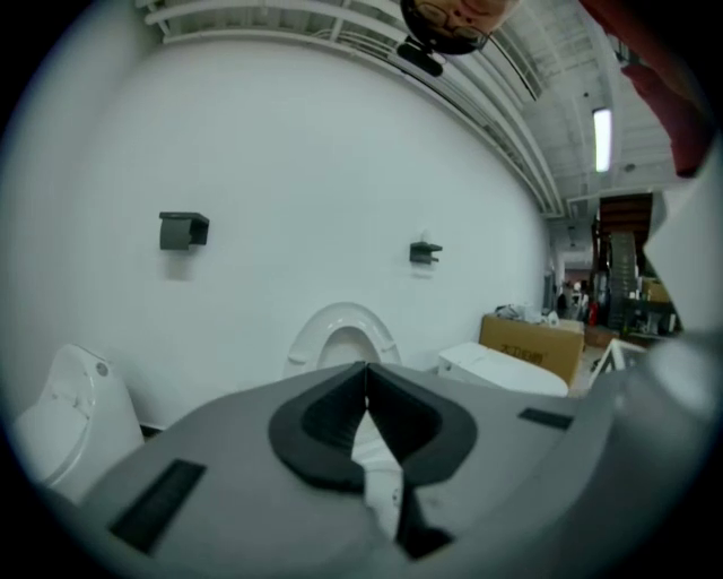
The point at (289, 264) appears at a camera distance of 0.650 m.
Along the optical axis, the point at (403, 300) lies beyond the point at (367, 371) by 0.793 m.
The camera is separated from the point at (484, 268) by 1.215 m.
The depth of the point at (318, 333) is 0.395 m.
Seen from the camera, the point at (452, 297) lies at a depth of 1.062 m.
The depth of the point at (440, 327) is 1.028 m.
